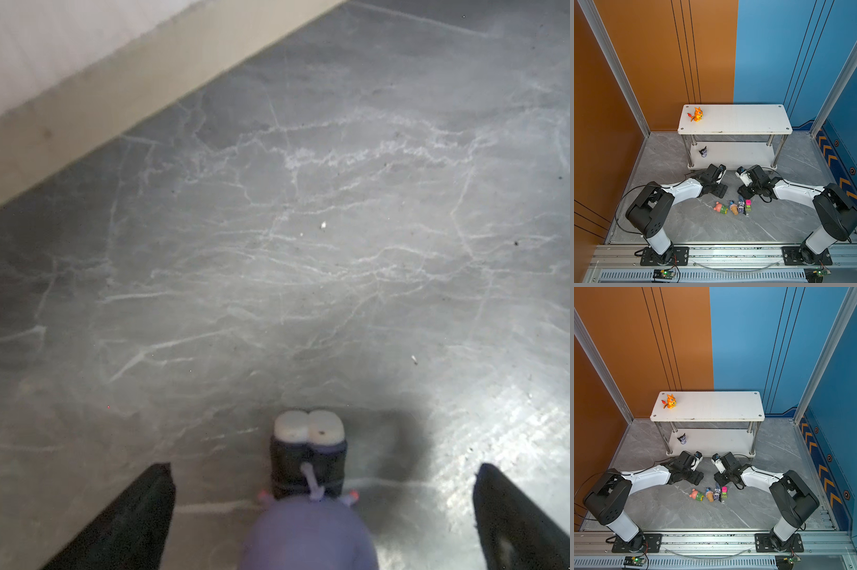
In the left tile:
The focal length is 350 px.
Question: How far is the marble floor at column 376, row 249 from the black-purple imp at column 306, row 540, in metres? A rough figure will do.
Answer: 0.08

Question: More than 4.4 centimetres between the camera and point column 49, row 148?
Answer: Yep.

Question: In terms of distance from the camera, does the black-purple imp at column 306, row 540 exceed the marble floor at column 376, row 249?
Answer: Nope.

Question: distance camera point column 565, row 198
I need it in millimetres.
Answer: 113

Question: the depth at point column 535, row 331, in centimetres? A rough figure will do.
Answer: 11

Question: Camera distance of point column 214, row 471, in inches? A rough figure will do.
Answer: 5

